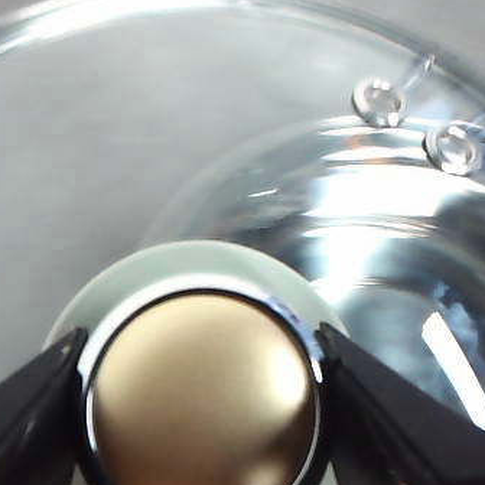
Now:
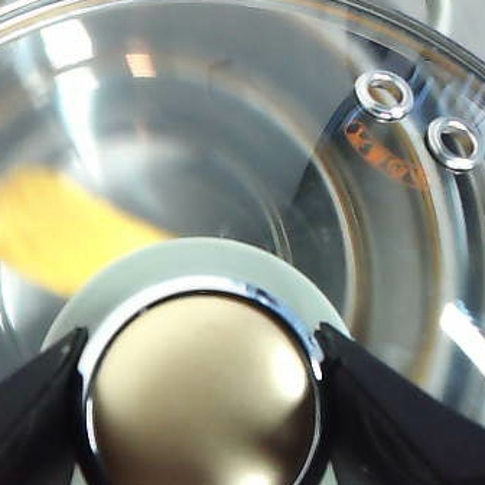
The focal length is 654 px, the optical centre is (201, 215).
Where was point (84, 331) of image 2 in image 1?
on the gripper
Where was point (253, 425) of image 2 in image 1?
moved
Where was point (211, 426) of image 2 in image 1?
moved
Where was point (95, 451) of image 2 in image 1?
moved
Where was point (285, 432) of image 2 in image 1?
moved
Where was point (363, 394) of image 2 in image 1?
on the gripper
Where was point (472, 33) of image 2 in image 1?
out of view
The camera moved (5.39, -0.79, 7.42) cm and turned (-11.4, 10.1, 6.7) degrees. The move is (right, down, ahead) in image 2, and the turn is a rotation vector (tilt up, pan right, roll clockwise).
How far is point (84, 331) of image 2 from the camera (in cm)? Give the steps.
Same point in image 1: it moves with the camera, so can't triangulate
Estimated depth ~ 11.6 cm
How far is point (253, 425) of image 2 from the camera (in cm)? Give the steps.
Same point in image 1: it moved, so can't triangulate
Estimated depth ~ 10.3 cm
